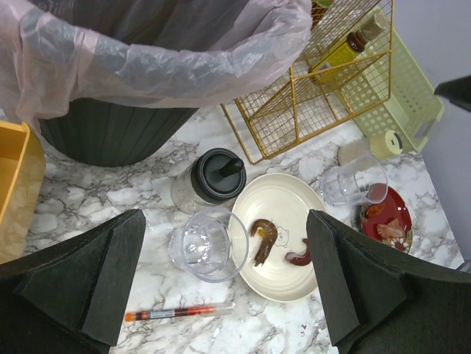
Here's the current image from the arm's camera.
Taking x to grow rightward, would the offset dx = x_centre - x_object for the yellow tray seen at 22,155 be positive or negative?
positive
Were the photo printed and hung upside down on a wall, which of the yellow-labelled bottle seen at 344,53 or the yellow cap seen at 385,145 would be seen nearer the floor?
the yellow-labelled bottle
